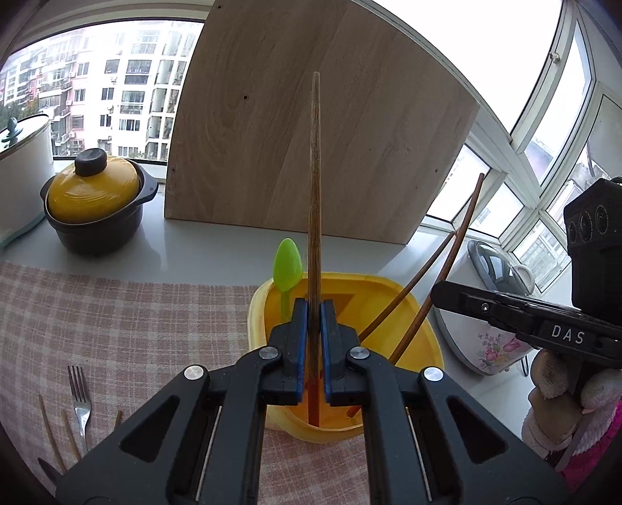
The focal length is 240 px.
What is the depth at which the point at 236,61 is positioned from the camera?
0.759ft

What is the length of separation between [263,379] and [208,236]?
0.324 meters

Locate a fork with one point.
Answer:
(80,392)

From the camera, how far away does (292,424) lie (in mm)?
95

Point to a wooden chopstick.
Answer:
[314,187]

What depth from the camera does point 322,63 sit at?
0.879 ft

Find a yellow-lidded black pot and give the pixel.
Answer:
(93, 202)

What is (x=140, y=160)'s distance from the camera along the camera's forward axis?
0.363 metres

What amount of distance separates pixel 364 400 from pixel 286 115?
13.45 inches

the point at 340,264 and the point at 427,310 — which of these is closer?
the point at 427,310

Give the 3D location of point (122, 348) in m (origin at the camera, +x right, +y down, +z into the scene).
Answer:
(-0.202, 0.110, 0.178)

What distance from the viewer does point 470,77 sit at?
0.419 m

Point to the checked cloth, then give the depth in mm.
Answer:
(136,330), 201 mm

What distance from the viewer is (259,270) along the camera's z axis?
348 mm

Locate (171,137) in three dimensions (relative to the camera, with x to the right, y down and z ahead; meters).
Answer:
(-0.195, -0.150, 0.268)

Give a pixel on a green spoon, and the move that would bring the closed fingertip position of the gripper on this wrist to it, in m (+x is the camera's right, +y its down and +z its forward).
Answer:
(287, 264), offset (-0.015, -0.023, 0.021)

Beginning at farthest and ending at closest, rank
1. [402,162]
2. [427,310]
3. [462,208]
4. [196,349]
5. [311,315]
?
[462,208] → [402,162] → [196,349] → [427,310] → [311,315]

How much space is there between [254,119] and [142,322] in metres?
0.297

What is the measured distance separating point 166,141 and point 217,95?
0.200 m

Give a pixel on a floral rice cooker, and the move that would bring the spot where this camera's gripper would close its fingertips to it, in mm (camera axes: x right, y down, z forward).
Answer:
(481, 340), offset (282, 123, 173)

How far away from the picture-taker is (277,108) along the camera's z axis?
0.295 metres

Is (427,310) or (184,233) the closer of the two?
(427,310)

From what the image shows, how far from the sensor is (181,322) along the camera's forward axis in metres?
0.235
